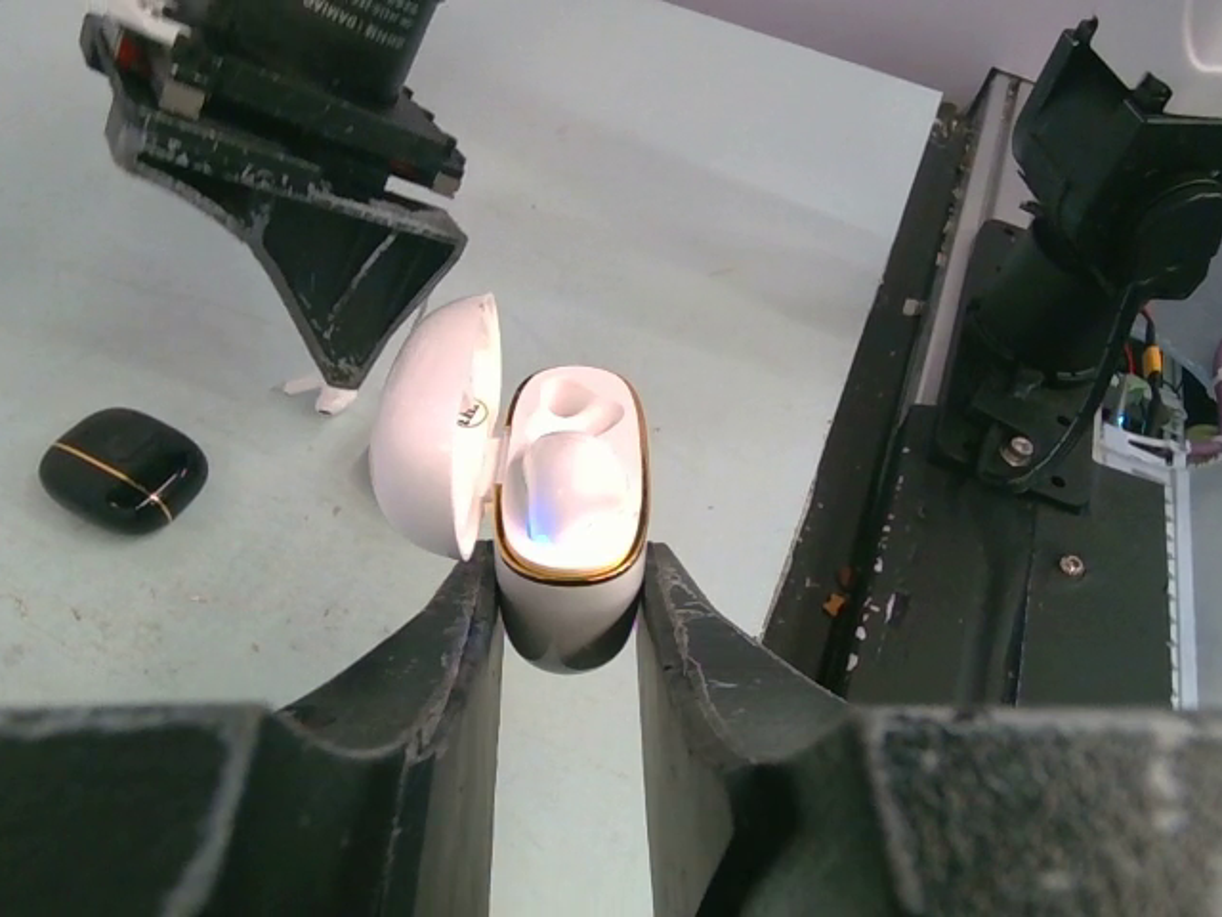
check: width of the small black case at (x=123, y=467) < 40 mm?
No.
